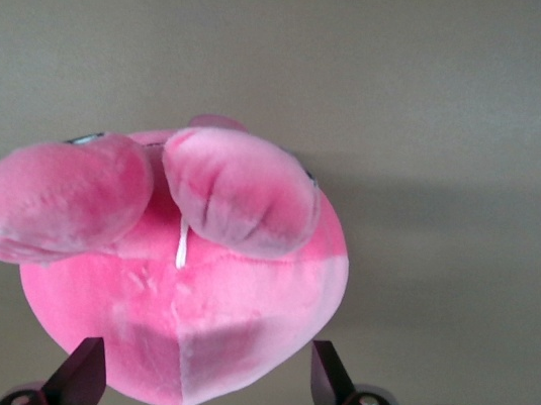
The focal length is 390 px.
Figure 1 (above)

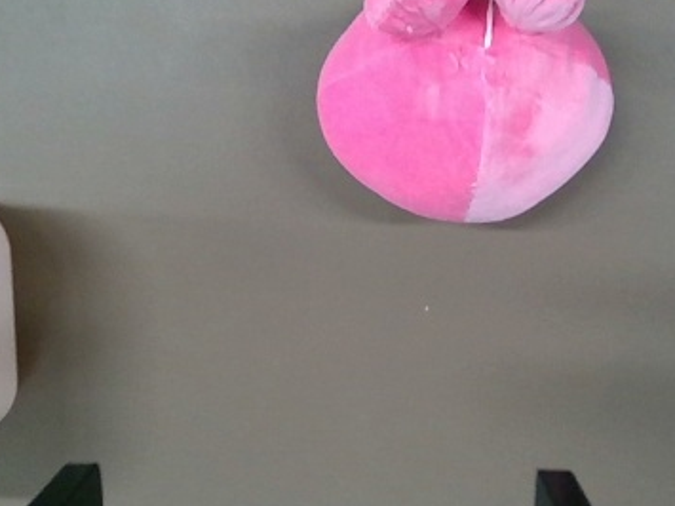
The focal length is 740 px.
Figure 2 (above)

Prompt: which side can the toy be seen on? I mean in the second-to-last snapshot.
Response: left

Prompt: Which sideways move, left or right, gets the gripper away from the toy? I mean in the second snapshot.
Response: left

